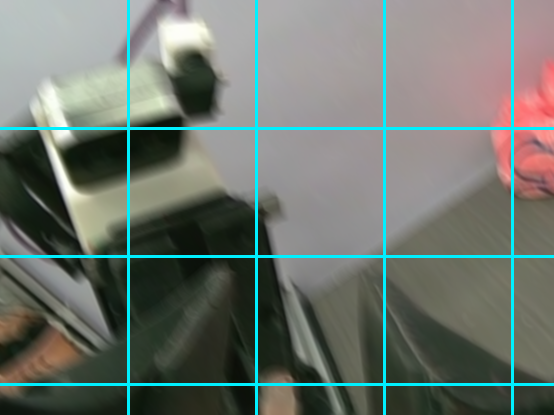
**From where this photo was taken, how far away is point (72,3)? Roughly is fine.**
approx. 69cm

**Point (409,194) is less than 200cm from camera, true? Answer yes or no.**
yes

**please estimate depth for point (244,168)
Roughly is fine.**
approx. 83cm

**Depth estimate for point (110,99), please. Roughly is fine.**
approx. 18cm

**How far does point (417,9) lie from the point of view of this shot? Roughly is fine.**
approx. 77cm

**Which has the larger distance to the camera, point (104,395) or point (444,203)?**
point (444,203)

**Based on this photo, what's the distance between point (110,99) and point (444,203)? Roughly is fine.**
approx. 75cm

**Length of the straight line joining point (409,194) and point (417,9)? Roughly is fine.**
approx. 28cm

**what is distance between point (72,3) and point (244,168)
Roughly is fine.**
approx. 31cm

